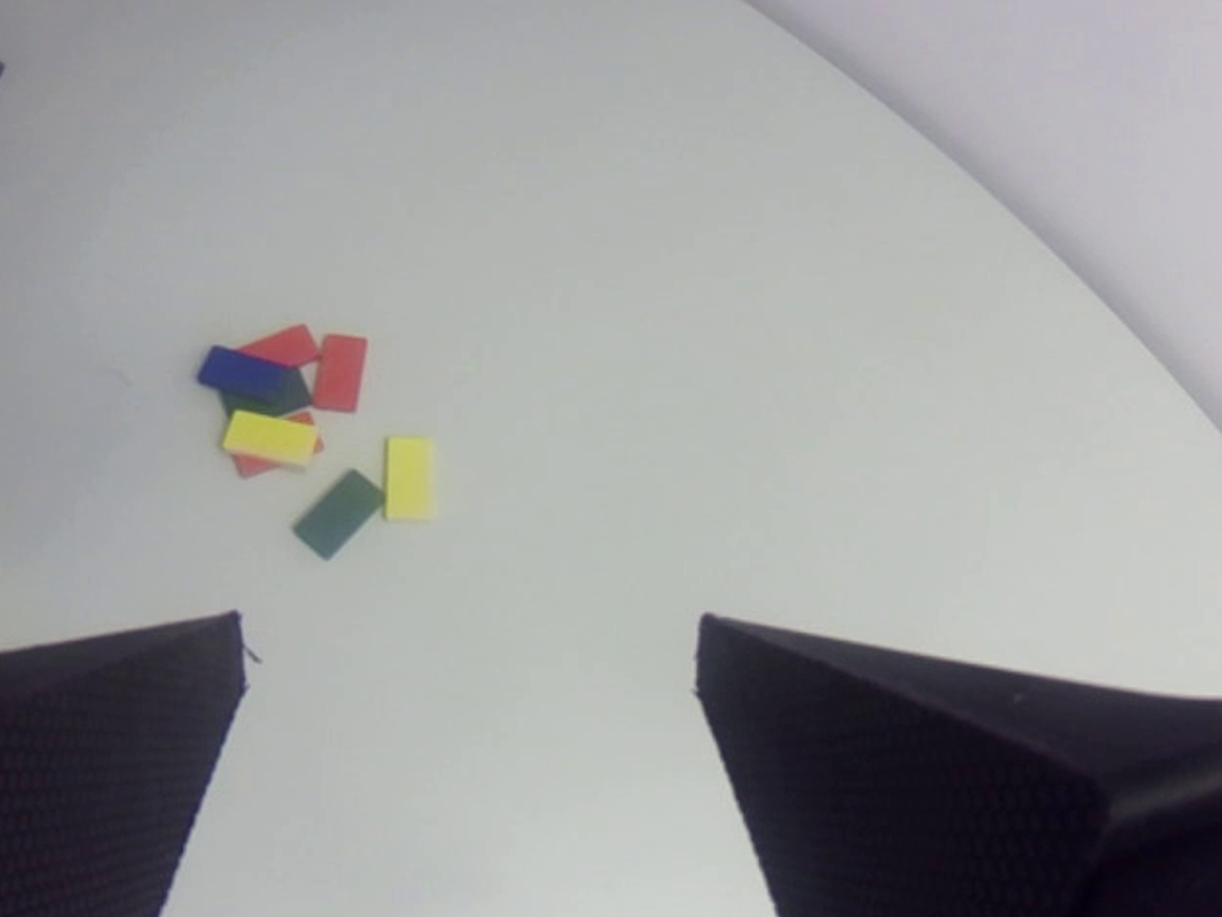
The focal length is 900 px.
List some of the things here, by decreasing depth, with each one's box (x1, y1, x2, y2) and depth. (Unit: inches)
- red block: [311, 335, 368, 413], 17.3 in
- blue block: [197, 347, 298, 403], 17.0 in
- yellow block: [383, 436, 436, 522], 16.6 in
- yellow block: [222, 411, 319, 465], 16.3 in
- dark green block: [294, 469, 383, 559], 16.1 in

